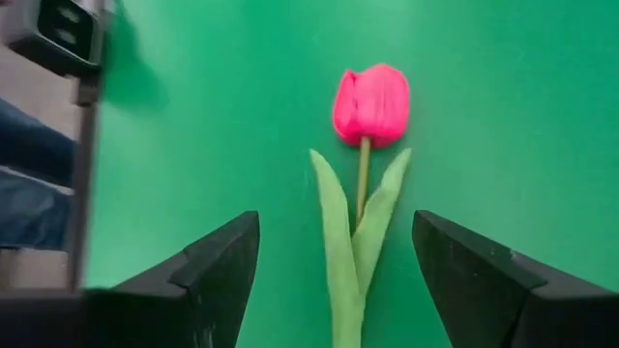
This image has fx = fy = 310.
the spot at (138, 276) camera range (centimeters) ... 6.2
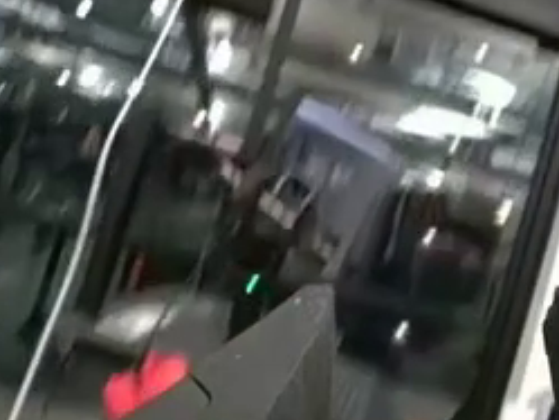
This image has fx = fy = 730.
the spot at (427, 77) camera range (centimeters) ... 331.3
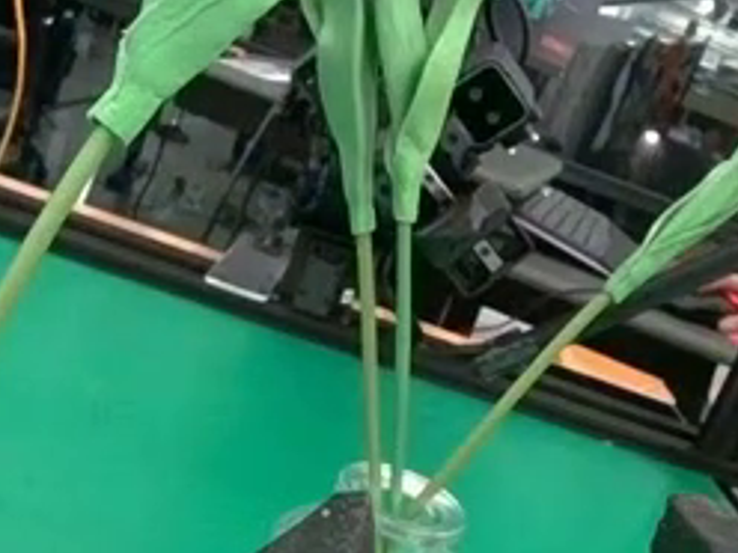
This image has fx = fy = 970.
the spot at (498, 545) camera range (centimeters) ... 53.9
